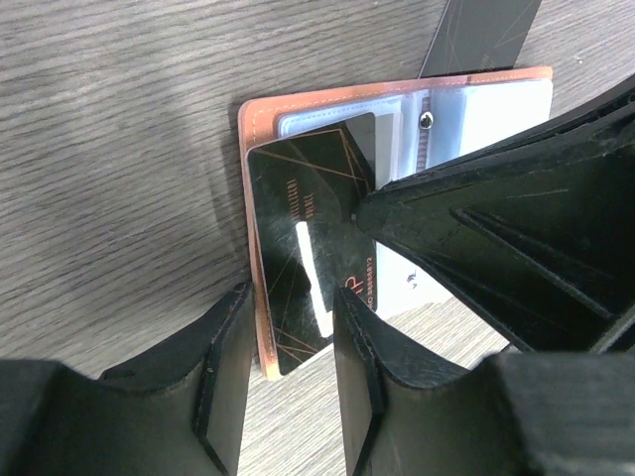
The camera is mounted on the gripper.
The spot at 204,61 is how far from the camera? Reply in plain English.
By my estimate, the spot at 204,61 is 116 mm from the camera.
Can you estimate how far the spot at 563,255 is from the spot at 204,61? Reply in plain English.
The distance from the spot at 204,61 to the spot at 563,255 is 109 mm.
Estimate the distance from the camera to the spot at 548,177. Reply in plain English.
In camera coordinates, the spot at 548,177 has a depth of 108 mm.
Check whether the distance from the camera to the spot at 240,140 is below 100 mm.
no
